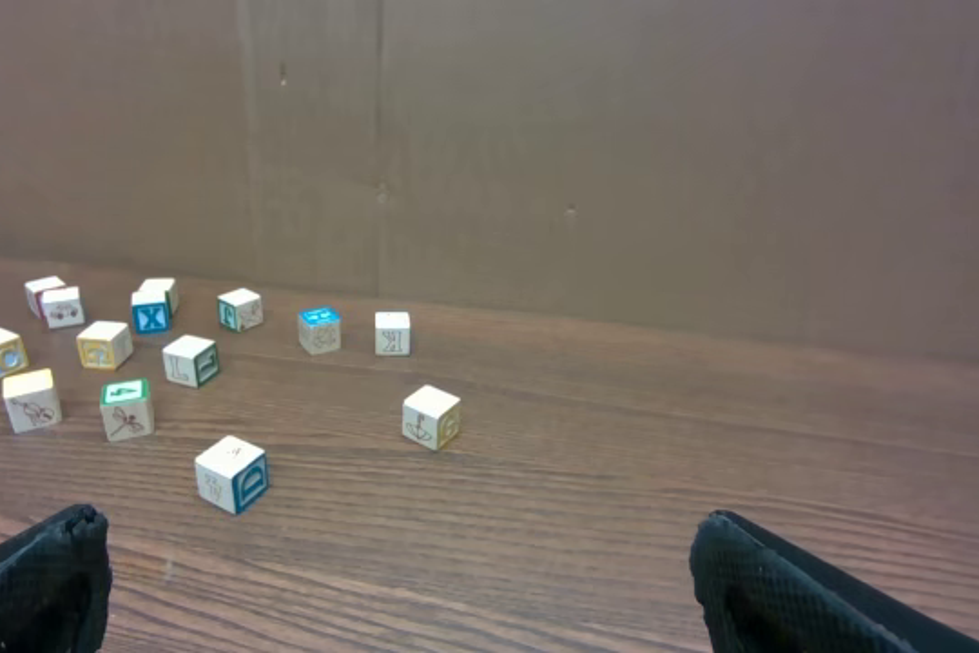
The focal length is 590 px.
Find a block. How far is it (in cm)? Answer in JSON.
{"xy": [231, 468], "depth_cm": 34.2}
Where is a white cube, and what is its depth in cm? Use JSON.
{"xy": [428, 407], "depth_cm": 40.5}
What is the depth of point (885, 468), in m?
0.403
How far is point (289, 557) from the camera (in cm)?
32.1
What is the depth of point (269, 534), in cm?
33.6
